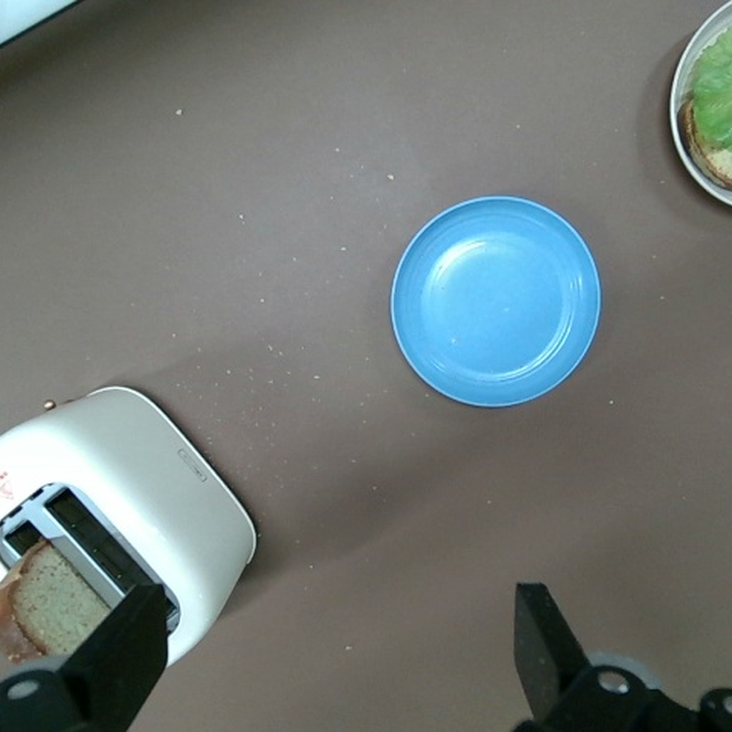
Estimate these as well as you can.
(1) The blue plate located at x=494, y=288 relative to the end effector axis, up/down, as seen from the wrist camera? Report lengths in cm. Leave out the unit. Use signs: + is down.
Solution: -10.7
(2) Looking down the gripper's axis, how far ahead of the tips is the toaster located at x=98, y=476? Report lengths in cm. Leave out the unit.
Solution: 27.7
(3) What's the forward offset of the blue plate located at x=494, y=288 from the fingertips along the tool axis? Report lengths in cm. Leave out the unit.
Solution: 41.7
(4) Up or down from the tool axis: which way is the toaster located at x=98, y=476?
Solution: down
